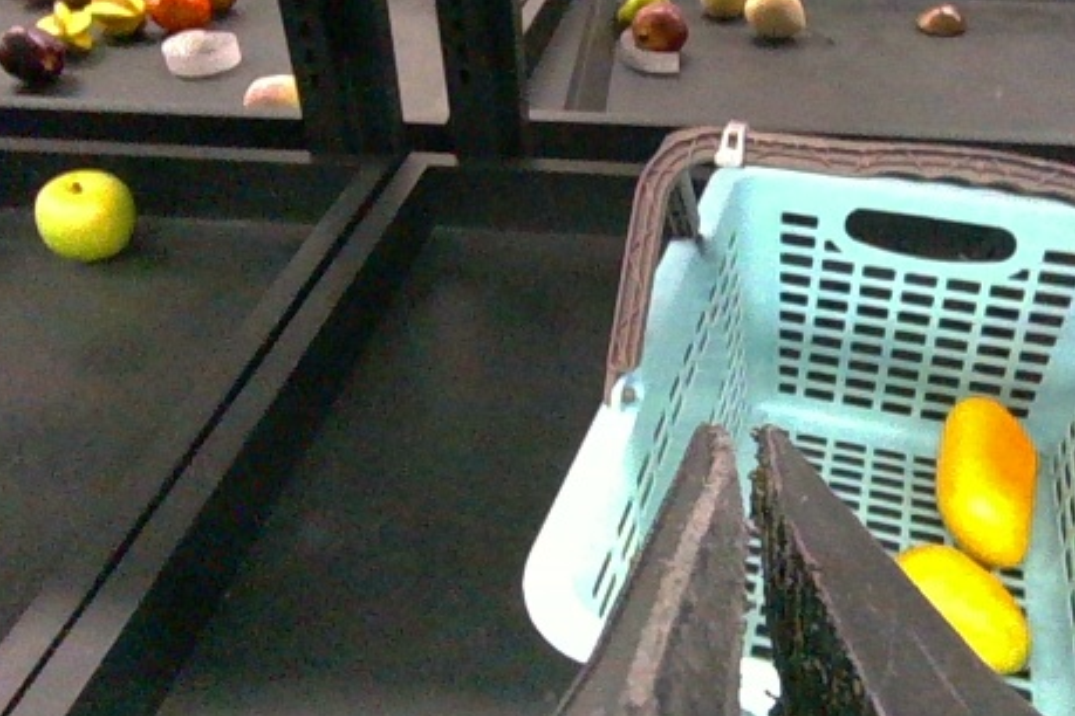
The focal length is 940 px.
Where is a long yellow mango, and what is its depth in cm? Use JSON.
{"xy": [989, 459], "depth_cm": 57.9}
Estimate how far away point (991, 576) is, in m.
0.512
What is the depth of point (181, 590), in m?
0.522
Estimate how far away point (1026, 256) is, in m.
0.592
